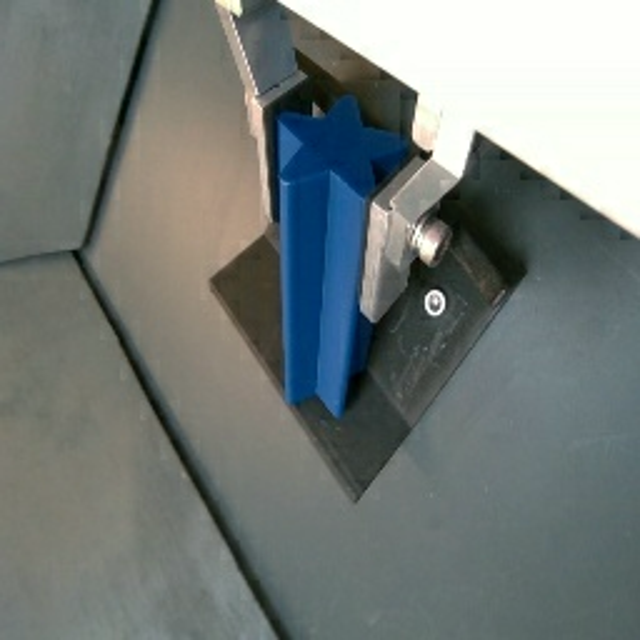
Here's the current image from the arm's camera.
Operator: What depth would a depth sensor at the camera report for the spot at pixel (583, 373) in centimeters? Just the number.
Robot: 16
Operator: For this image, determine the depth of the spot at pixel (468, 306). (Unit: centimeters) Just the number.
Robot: 18
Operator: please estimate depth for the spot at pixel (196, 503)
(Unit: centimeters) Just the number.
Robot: 28
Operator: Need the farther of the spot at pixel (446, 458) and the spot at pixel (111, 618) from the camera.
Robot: spot at pixel (111, 618)
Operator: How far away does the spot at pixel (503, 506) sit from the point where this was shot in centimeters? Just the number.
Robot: 18
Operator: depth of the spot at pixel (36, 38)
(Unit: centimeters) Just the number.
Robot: 27
